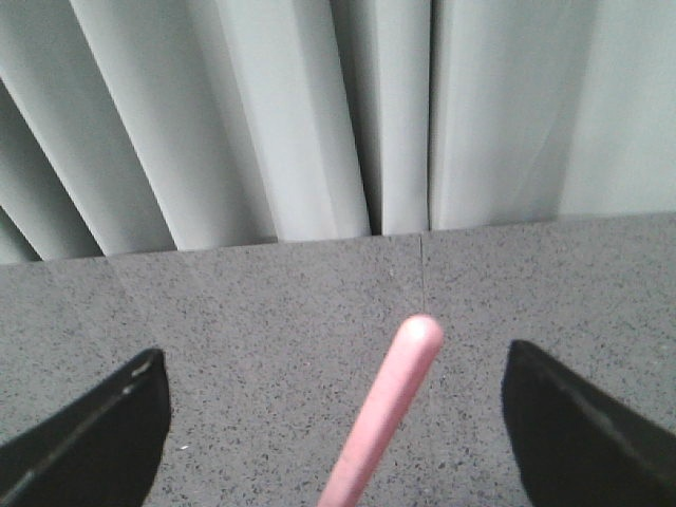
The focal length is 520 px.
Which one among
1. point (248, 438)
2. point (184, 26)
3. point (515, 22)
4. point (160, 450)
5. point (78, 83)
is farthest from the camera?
point (78, 83)

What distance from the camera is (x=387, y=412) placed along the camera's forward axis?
0.380 ft

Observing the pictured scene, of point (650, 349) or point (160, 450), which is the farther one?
point (650, 349)

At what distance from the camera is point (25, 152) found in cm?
47.0

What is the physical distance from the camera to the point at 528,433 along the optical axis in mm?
102

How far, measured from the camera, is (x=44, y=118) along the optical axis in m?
0.429

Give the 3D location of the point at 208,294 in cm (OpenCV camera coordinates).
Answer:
(-10.6, 4.5, 44.0)

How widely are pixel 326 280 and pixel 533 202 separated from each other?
197mm

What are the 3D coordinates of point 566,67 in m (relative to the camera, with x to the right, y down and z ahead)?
(0.173, -0.130, 0.392)

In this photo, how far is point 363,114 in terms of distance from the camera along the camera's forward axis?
0.424 metres

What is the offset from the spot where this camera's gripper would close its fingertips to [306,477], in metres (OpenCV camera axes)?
(-0.019, 0.104, 0.184)

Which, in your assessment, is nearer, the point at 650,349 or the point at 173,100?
the point at 650,349

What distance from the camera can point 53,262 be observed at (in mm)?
513

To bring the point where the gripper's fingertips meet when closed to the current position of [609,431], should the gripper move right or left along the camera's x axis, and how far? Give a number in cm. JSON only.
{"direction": "right", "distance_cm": 3.8}

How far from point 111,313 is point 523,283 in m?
0.334

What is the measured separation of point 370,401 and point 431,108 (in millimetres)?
321

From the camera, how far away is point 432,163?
0.425 m

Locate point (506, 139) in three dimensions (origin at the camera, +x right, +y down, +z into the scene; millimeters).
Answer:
(135, -80, 411)

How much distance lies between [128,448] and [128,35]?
35.5cm

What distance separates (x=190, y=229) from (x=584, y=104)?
1.162ft

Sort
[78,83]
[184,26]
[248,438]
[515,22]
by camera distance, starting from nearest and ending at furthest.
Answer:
[248,438] < [515,22] < [184,26] < [78,83]

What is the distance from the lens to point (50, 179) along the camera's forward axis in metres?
0.494

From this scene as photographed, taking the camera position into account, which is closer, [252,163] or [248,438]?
[248,438]

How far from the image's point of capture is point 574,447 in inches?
3.35

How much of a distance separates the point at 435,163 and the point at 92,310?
1.035ft

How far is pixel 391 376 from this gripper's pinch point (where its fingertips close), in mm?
10

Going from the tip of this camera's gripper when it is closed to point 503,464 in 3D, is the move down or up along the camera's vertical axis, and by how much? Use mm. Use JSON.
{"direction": "down", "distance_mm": 91}
